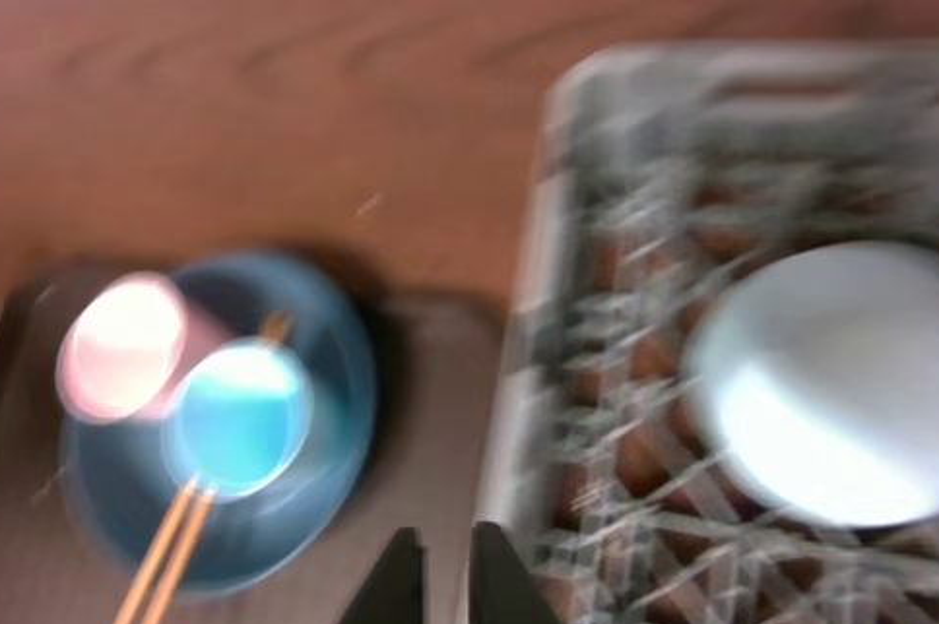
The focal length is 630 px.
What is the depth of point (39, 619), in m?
0.42
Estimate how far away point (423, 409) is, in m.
0.39
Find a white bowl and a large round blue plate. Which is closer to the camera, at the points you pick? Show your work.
White bowl: pixel (862, 409), depth ~ 23.3 cm
Large round blue plate: pixel (247, 287), depth ~ 41.6 cm
Depths: 23.3 < 41.6
Answer: white bowl
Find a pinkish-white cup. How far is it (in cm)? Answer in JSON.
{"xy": [142, 336], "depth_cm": 35.1}
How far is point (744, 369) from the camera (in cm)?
25.5
